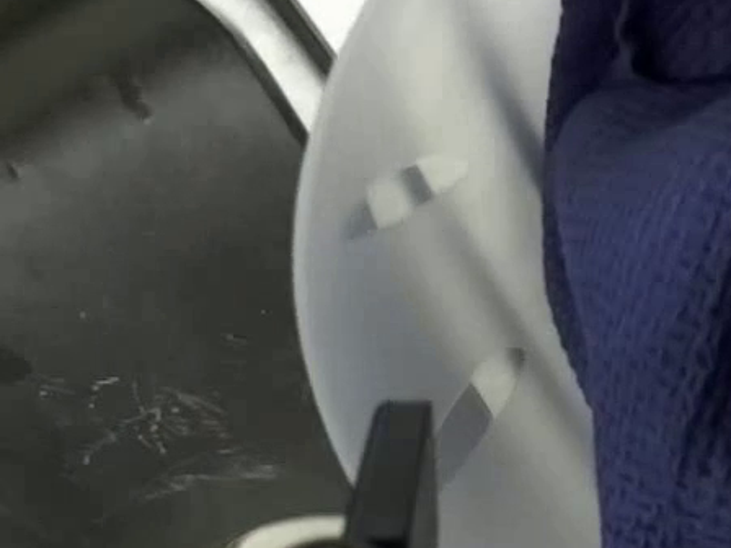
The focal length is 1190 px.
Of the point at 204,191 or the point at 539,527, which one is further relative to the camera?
the point at 204,191

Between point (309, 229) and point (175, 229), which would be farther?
point (175, 229)

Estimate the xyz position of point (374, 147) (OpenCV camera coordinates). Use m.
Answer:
(0.002, -0.024, 0.228)

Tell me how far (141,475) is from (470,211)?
285 millimetres

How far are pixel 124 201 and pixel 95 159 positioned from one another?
0.061 feet

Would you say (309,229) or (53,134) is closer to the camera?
(309,229)

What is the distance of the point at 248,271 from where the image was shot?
1.530 ft

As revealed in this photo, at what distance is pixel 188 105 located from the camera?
1.435 ft

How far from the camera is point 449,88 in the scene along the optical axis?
26.5cm

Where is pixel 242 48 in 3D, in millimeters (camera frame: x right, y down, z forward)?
(-28, -54, 293)

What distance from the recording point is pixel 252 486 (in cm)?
50.7

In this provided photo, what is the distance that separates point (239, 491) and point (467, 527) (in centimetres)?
25.3

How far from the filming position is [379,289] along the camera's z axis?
24.4 centimetres

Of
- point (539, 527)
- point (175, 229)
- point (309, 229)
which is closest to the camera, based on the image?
point (309, 229)

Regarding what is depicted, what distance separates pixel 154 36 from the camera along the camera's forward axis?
41.9cm

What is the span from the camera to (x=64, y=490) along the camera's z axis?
0.527 m

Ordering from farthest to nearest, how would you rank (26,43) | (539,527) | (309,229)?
(26,43) > (539,527) > (309,229)

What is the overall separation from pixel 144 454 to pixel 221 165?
5.40 inches

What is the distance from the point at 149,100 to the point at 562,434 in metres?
0.220

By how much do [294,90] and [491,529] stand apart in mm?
115

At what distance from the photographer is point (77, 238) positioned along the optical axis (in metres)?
0.472

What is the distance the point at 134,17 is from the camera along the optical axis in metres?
0.412

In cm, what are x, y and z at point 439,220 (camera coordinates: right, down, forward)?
(1.7, -1.2, 27.0)
